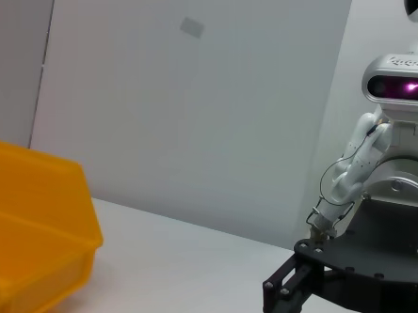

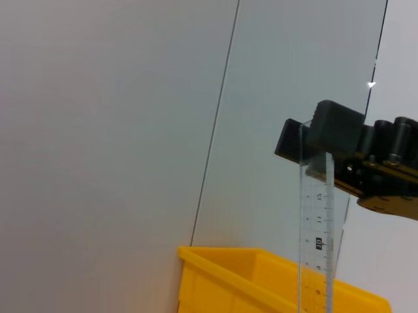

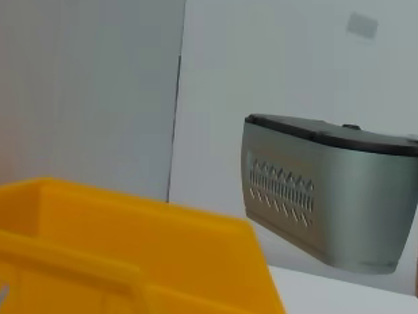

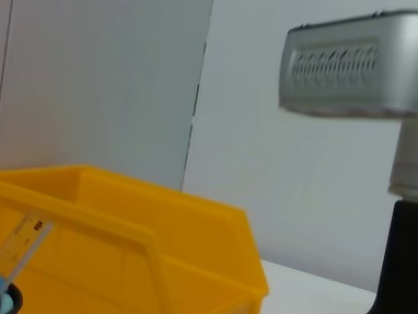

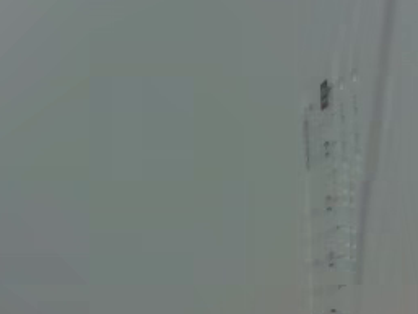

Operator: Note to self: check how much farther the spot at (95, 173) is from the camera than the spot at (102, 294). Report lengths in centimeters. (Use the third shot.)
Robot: Roughly 28.9 cm farther from the camera.
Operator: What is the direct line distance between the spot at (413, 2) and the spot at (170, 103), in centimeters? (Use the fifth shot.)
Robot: ~14.5 cm
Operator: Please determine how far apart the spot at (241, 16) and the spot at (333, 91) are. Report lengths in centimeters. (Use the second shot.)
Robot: Around 24.8 cm.
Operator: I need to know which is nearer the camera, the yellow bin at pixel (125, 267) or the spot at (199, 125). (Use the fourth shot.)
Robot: Should be the yellow bin at pixel (125, 267).
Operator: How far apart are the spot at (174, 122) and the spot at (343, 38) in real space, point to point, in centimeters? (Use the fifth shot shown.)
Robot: They're about 9.7 cm apart.
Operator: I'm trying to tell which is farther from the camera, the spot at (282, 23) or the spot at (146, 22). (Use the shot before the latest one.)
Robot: Probably the spot at (282, 23).
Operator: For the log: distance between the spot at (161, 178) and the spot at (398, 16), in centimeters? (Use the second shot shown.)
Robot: It comes to 57.8 cm.
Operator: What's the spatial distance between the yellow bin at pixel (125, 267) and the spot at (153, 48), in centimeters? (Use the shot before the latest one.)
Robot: 35.9 cm
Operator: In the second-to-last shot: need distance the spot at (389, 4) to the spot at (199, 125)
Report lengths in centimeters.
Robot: It's about 28.7 cm.
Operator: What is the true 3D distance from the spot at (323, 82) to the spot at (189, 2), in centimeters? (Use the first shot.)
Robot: They're about 20.7 cm apart.
